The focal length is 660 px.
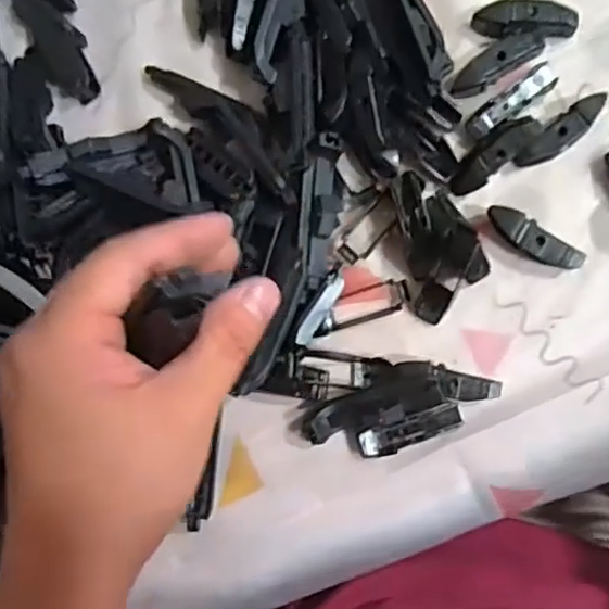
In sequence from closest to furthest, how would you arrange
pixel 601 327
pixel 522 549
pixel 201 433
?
pixel 201 433 → pixel 601 327 → pixel 522 549

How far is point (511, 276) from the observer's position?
335 mm

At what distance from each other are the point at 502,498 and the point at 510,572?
1.83 inches

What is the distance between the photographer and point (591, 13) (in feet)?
1.119

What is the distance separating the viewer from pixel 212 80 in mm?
367

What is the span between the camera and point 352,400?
0.324 meters

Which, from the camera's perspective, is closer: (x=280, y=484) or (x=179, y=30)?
(x=280, y=484)

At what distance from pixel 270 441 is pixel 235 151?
0.149 m

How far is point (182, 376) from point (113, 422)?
0.078ft

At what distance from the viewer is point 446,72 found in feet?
1.110

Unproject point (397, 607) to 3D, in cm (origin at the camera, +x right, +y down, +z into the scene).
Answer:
(4.9, 15.8, 33.6)

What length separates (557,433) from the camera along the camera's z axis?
12.58 inches

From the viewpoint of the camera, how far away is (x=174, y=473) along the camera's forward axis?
202mm

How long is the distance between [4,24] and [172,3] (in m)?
0.095

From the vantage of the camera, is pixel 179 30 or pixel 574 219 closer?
pixel 574 219

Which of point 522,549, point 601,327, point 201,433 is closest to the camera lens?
point 201,433

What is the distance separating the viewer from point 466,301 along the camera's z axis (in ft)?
1.106

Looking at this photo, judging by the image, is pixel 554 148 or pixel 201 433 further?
pixel 554 148

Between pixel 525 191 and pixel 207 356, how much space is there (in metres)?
0.212

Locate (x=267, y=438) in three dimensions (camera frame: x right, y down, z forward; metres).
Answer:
(-0.018, 0.070, 0.344)

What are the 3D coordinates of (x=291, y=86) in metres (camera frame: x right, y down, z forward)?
(-0.005, -0.106, 0.324)

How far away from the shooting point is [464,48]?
349 mm

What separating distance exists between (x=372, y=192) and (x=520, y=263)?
8.6 centimetres
